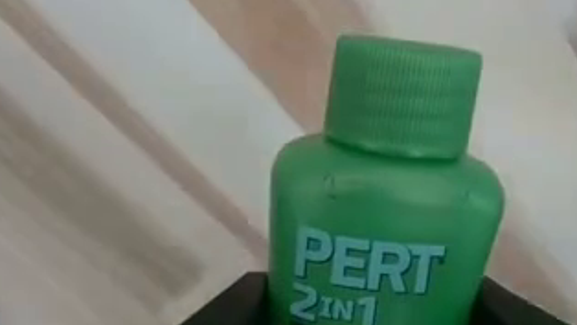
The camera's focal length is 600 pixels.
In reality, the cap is 2.1 cm wide.
